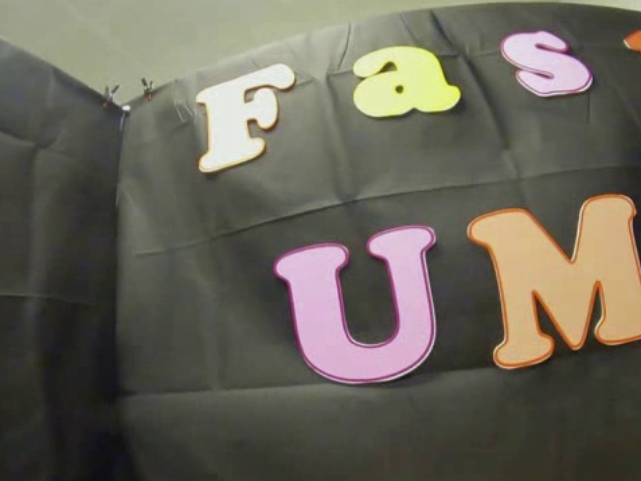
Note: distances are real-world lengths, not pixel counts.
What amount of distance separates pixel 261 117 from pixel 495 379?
0.814 metres

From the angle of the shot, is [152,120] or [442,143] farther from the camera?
[152,120]

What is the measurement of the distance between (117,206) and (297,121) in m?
0.520

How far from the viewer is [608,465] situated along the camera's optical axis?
0.512m

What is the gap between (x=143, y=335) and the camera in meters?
0.848

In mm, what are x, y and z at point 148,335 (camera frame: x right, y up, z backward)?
(-372, -224, -845)

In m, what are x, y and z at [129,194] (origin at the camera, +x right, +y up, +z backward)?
(-0.490, 0.159, -1.041)

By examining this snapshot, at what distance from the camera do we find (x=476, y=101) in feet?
2.773

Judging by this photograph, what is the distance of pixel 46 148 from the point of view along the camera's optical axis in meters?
0.808

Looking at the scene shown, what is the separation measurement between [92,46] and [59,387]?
4.528 feet

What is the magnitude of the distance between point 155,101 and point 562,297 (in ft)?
3.878

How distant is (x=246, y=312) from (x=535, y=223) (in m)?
0.578

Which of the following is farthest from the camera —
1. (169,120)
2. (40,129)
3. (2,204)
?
(169,120)

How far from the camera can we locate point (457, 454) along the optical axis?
590 mm

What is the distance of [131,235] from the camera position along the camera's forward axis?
98.2cm

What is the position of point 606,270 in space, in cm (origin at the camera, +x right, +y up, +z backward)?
(51.2, -2.3, -63.7)

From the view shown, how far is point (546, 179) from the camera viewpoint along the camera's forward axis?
2.409 feet

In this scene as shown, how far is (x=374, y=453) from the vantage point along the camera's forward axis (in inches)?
24.55

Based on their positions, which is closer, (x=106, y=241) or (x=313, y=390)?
(x=313, y=390)

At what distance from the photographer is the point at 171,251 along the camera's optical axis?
3.021 ft

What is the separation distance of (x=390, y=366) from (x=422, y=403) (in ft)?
0.301

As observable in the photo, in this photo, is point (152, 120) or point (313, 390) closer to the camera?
point (313, 390)

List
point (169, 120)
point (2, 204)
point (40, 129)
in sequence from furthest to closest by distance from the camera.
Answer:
point (169, 120), point (40, 129), point (2, 204)
